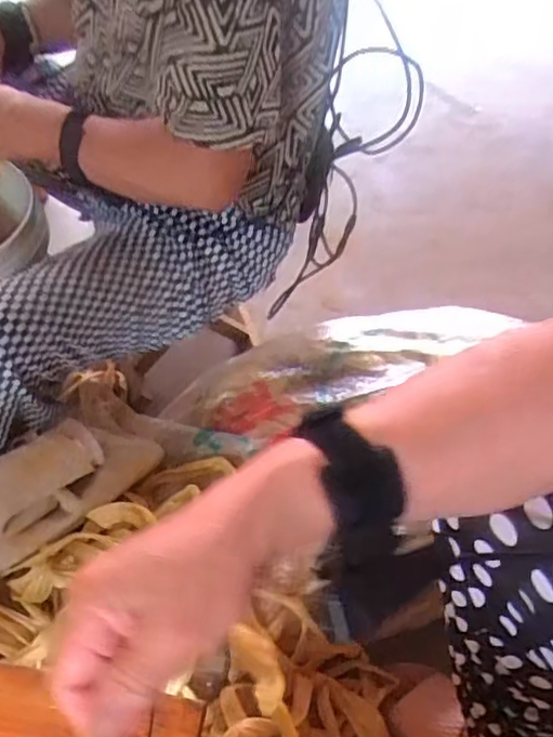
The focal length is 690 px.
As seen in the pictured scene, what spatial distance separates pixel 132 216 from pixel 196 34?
0.23m

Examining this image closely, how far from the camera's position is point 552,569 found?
15.67 inches

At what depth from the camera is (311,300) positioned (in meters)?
1.28

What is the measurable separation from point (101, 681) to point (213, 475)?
0.52 m

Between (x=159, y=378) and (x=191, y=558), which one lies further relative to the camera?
(x=159, y=378)

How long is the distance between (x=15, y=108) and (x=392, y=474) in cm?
69.8

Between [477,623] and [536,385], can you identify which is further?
[477,623]

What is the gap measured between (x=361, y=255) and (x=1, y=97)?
70.3cm

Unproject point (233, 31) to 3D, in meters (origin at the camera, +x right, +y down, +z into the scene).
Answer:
(-0.042, -0.287, 0.679)

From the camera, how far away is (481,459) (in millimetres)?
319

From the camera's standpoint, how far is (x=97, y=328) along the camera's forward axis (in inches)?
30.86

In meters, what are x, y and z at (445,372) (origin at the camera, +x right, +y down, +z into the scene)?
(0.078, 0.005, 0.333)

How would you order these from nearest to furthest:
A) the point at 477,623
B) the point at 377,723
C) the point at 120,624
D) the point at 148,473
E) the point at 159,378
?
the point at 120,624 < the point at 477,623 < the point at 377,723 < the point at 148,473 < the point at 159,378

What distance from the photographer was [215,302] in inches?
36.05

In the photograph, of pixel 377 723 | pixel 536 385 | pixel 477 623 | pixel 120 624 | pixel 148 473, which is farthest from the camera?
pixel 148 473

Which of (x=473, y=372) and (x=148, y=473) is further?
(x=148, y=473)

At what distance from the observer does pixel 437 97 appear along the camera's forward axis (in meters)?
1.78

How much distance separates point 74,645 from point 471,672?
15.56 inches

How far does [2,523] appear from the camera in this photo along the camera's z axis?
0.71 m

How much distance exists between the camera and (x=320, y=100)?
0.91 meters

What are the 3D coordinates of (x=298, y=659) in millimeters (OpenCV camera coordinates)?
(25, 318, 706)

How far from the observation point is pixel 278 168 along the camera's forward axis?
2.944 feet

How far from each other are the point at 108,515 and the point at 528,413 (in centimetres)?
48.3
